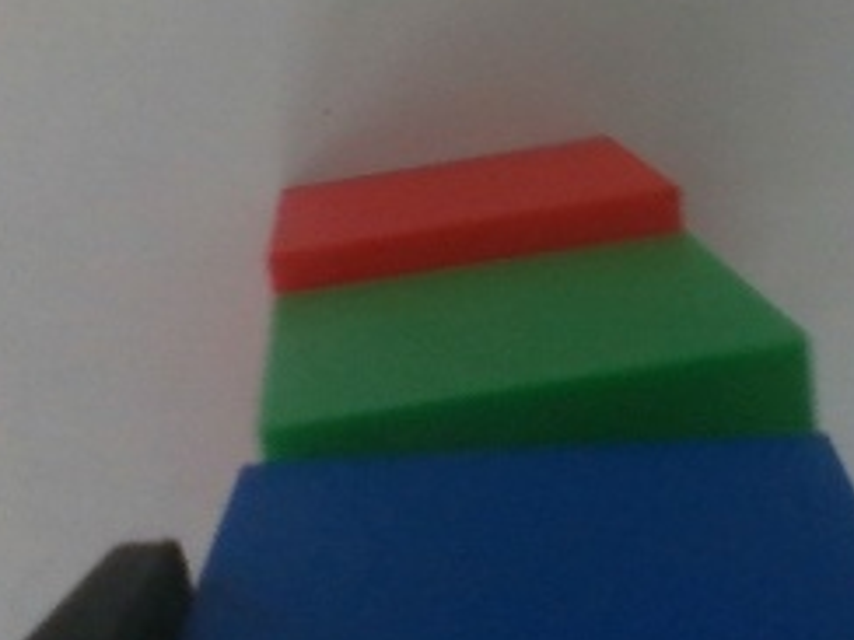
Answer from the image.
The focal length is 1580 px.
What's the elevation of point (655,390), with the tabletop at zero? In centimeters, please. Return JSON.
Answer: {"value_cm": 5.9}
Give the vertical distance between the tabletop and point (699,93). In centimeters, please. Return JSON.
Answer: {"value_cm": 0.0}
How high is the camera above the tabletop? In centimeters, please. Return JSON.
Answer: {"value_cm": 23.5}
